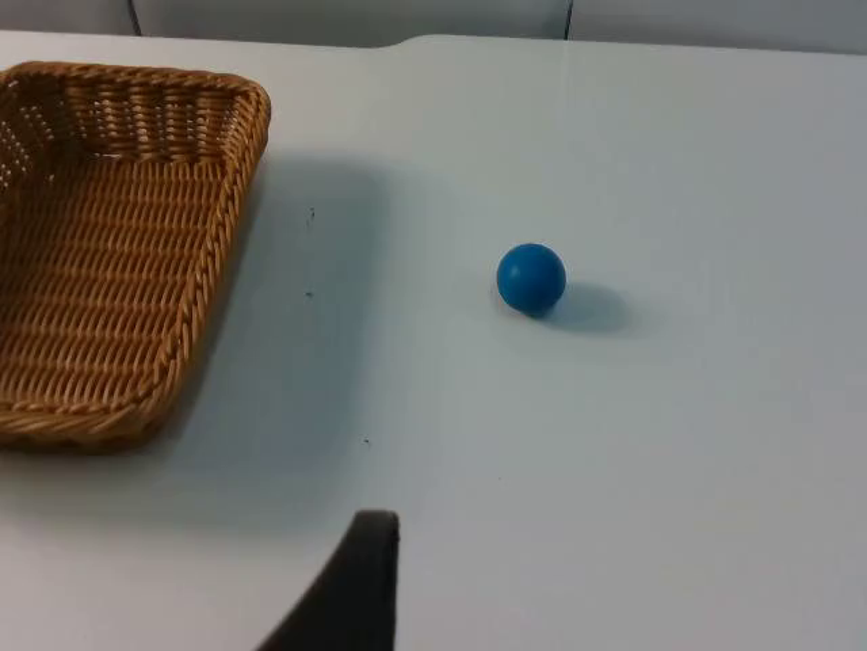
Which direction, right or left, gets the basket at (x=214, y=278) over to the ball? right
Is the ball thinner than 30 mm across? Answer yes or no. no
